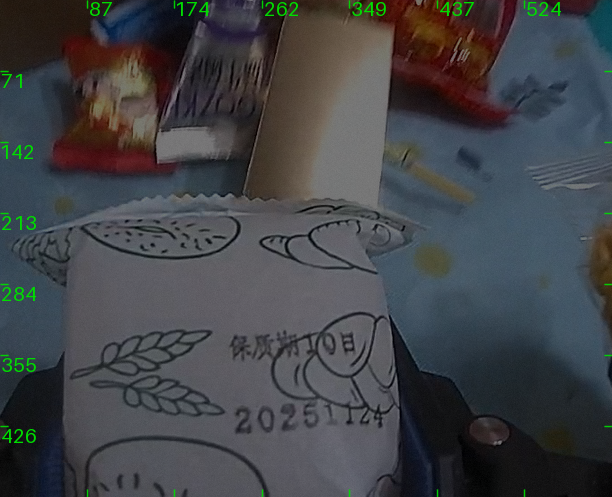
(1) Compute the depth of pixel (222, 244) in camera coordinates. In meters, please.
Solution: ~0.090 m
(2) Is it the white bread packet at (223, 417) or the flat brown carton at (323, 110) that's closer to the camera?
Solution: The white bread packet
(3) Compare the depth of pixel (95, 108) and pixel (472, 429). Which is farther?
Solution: Pixel (95, 108)
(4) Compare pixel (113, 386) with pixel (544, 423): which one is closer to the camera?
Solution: Pixel (113, 386)
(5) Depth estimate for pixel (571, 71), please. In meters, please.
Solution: ~0.332 m
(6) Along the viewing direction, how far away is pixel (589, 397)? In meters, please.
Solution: ~0.197 m
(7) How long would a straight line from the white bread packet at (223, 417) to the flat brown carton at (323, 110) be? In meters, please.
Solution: ~0.138 m
